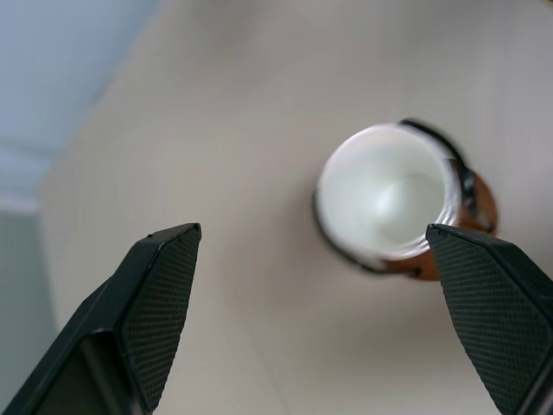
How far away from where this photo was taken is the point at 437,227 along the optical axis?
0.323ft

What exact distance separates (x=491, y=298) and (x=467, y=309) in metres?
0.011

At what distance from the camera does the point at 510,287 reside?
2.63 inches

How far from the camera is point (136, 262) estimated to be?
6.9 cm

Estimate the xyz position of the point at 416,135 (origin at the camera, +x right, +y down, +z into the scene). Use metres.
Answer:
(0.081, -0.042, 0.196)

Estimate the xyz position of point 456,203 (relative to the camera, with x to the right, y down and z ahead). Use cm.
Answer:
(9.8, -0.3, 18.5)

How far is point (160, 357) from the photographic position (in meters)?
0.071

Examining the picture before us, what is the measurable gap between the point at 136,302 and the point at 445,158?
0.586ft

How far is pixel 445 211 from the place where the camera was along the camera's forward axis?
0.190m

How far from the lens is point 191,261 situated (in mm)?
95

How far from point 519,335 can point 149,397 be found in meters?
0.074

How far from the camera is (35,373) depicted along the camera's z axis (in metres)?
0.053

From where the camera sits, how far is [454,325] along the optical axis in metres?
0.090

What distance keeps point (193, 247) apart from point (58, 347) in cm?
4.5

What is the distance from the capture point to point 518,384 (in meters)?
0.065

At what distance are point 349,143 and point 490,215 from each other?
0.121 metres

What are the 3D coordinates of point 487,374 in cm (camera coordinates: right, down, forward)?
(4.7, 3.7, 7.5)
